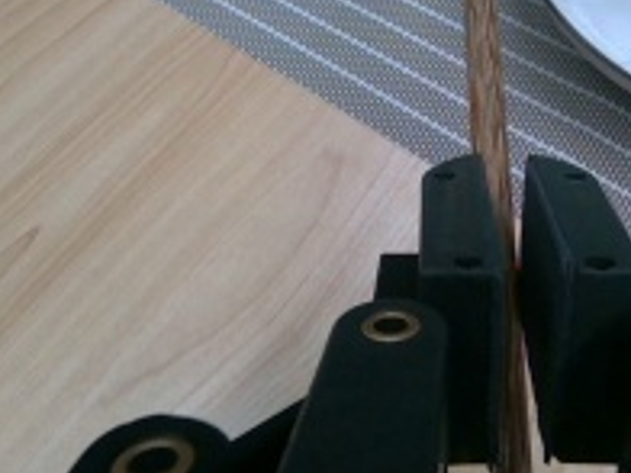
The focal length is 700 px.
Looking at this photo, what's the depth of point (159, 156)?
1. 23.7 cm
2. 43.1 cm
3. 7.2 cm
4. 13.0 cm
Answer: 1
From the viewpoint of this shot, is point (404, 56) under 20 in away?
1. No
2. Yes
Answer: 2
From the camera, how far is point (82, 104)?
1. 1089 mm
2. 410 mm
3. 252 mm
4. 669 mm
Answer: 3
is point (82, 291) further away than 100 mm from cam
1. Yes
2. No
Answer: 1
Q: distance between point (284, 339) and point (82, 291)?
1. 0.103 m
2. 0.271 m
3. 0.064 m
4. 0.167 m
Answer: 3
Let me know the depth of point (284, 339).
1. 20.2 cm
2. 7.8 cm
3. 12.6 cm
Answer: 1
